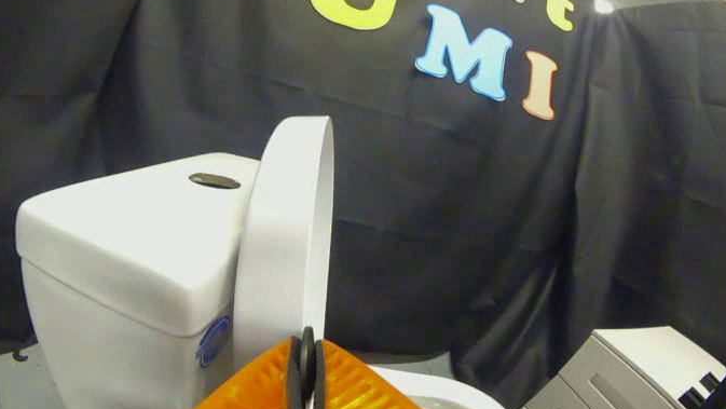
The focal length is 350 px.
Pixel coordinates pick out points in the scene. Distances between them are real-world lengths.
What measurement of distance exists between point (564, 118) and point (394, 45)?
2.382ft

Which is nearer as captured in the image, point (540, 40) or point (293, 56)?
point (293, 56)

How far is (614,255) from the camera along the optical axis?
0.911m

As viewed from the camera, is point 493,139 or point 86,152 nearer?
point 86,152

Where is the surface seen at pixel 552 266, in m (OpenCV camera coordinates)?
(0.662, 0.242, 1.083)

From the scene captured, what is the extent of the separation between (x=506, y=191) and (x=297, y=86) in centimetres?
76.6

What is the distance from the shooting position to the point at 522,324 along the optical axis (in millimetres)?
1079

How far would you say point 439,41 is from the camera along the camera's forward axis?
0.998 meters

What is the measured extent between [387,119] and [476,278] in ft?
2.236

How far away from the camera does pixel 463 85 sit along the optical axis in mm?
1036

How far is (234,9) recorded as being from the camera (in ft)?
2.664

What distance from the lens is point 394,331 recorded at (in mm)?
1130

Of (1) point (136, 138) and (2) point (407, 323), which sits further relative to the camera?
(2) point (407, 323)

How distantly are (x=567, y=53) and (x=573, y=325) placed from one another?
1.183 metres

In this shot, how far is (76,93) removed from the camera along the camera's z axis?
60.6 cm

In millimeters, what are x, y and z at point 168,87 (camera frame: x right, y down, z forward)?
(-504, -356, 784)

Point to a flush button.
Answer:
(213, 178)

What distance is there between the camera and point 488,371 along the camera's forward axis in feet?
3.607
